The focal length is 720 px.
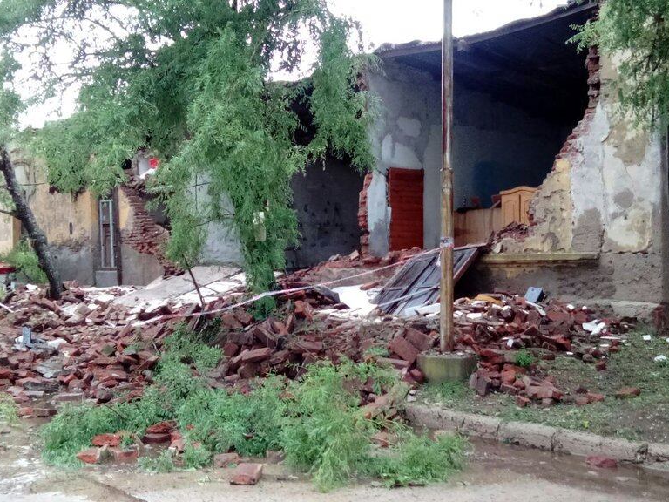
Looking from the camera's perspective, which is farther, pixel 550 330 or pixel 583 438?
pixel 550 330

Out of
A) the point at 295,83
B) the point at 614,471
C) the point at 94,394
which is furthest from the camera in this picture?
the point at 295,83

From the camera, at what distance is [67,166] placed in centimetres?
842

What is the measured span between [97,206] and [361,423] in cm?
1684

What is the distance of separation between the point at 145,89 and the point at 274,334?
3.27 m

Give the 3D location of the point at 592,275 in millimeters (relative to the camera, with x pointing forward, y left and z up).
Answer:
(9797, -3577, -344)

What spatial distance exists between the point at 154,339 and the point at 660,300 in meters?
6.62

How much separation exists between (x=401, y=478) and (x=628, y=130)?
6.70m

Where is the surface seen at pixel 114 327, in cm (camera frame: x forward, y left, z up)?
(1149, 349, -121)

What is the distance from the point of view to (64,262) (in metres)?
20.9

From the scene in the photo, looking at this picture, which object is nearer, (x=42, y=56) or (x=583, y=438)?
(x=583, y=438)

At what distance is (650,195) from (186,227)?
596cm

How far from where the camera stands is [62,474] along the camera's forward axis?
5024 mm

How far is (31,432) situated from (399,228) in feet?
27.9

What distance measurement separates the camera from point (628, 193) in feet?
31.1

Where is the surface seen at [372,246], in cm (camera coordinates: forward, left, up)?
(1334, -71, 9)

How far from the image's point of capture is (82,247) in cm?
2053

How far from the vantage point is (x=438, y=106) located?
1481cm

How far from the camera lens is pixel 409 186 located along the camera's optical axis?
1403cm

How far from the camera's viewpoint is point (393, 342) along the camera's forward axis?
7.57 meters

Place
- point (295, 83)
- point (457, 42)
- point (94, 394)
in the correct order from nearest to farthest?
1. point (94, 394)
2. point (295, 83)
3. point (457, 42)

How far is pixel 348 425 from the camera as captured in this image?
4812 mm

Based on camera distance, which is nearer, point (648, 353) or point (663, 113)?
point (663, 113)
